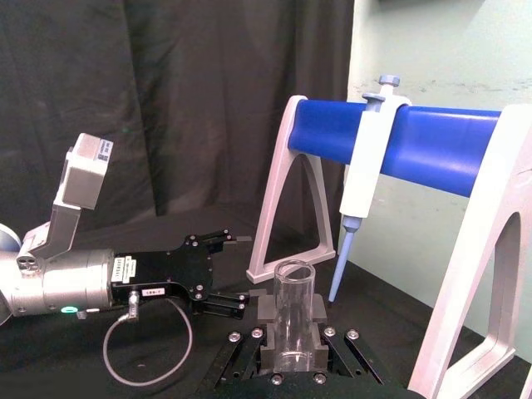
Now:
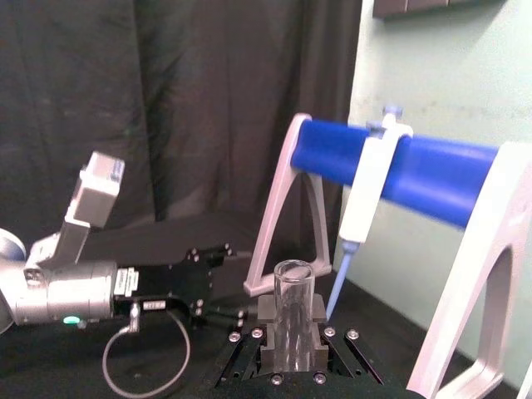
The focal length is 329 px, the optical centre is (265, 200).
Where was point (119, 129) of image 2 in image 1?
[114, 123]
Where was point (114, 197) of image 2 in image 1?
[102, 176]
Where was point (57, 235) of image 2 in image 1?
[49, 222]
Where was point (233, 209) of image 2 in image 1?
[233, 200]
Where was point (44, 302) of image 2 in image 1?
[40, 292]
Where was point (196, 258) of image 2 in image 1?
[195, 244]
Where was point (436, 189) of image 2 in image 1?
[438, 158]
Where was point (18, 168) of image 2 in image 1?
[14, 166]
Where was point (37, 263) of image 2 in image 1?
[30, 251]
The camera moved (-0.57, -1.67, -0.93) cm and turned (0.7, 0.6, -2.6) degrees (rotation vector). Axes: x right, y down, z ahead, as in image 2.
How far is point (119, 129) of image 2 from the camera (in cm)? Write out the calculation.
Match in image 1: (114, 123)
Lens distortion: small
Without the rotation = (114, 123) rotated by (-0.7, -0.6, 2.6) degrees = (114, 120)
Disparity in y = 120 - 129 = -9 px, too small to triangulate
Estimated depth ~ 65.7 cm
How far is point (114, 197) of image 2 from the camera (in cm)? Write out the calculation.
Match in image 1: (102, 176)
Lens distortion: small
Without the rotation = (102, 176) rotated by (-0.7, -0.6, 2.6) degrees = (99, 172)
Disparity in y = 172 - 197 = -25 px
Pixels from centre = 172 - 200 = -28 px
Depth = (focal length * move down - pixels from centre * move ahead) / disparity = (329 * (-1.67) - (-28) * (-0.93)) / (-25) = (-549.43 - 26.04) / (-25) = -575.47 / (-25) = 23.0 cm
